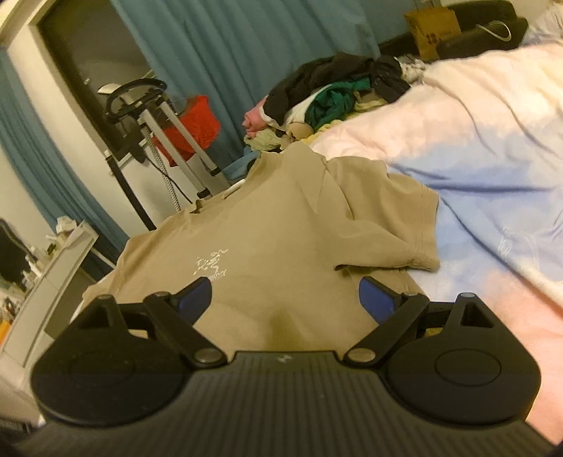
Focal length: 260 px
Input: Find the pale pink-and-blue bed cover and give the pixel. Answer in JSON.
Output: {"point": [492, 182]}
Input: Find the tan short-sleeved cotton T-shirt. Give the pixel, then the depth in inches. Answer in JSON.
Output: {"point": [282, 246], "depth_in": 11}
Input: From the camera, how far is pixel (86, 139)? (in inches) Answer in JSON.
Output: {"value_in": 49}
